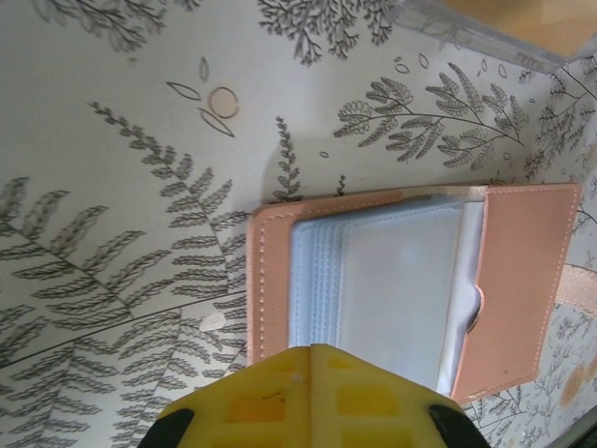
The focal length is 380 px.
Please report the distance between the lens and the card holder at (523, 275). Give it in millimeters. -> Maybe 167 mm.
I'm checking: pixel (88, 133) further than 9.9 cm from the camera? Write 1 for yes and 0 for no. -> 0
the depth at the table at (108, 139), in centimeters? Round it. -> About 8 cm.
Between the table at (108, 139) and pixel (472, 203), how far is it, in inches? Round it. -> Approximately 5 in.
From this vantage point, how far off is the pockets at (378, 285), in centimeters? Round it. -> I'd say 12 cm.
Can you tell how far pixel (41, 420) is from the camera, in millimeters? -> Roughly 86 mm.
